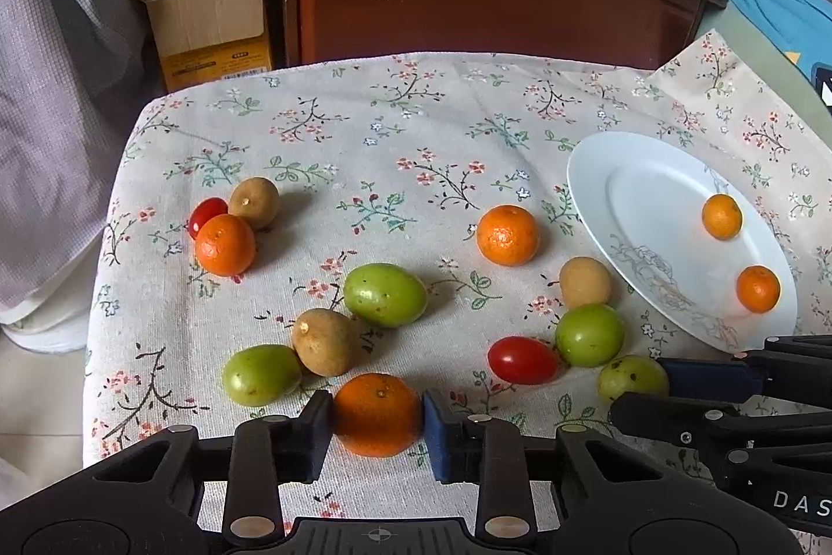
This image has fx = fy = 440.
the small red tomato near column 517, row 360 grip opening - 20 millimetres
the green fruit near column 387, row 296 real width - 36 millimetres
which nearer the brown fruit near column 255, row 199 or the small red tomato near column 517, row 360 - The small red tomato
